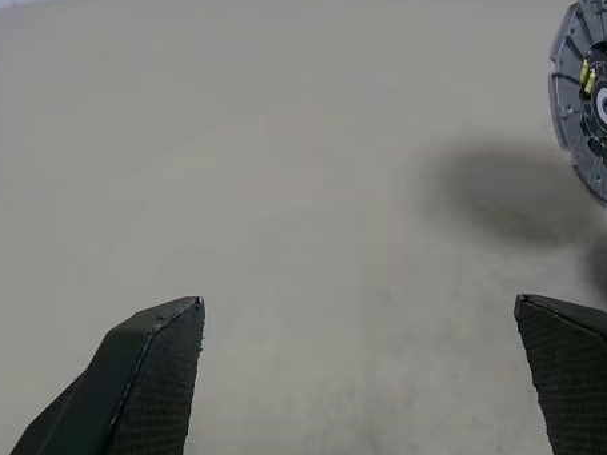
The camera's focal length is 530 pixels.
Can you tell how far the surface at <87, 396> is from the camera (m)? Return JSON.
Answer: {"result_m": 0.064}
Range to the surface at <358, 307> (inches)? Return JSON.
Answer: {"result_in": 9.1}
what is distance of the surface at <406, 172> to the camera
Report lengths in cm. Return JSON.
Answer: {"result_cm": 29.7}
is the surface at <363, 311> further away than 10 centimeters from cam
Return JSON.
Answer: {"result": true}
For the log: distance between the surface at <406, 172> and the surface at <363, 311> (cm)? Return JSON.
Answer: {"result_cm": 10.0}
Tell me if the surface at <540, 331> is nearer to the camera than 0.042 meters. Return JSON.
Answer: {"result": false}
